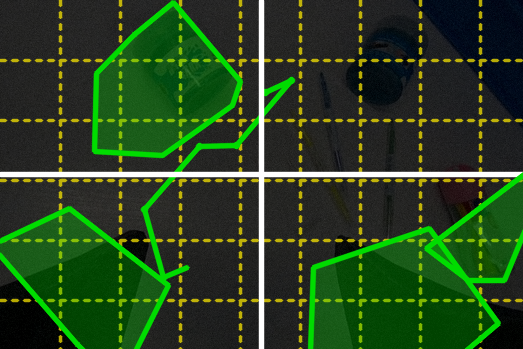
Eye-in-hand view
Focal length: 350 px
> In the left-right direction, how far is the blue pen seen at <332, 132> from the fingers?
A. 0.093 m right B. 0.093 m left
A
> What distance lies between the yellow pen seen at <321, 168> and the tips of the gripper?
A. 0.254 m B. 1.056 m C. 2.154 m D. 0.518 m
A
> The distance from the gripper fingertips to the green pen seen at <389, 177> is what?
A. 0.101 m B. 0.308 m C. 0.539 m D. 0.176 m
B
